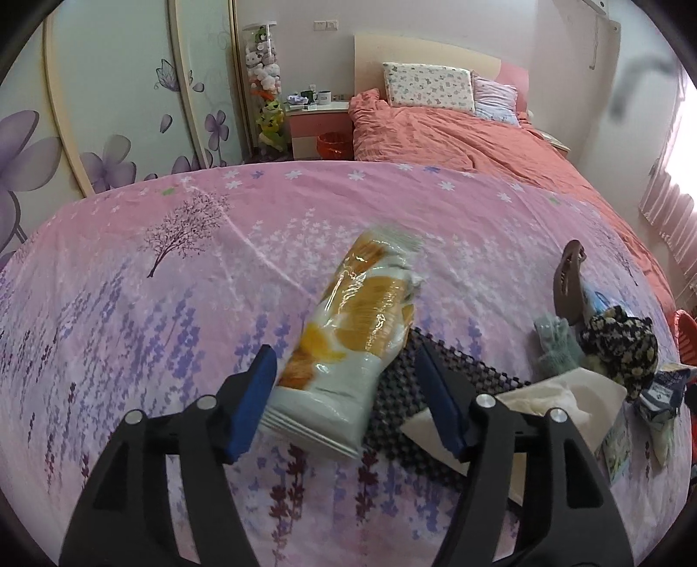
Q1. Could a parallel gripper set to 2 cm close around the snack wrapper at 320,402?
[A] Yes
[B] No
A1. B

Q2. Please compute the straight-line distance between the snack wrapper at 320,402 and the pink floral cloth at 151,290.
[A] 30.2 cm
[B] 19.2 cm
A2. B

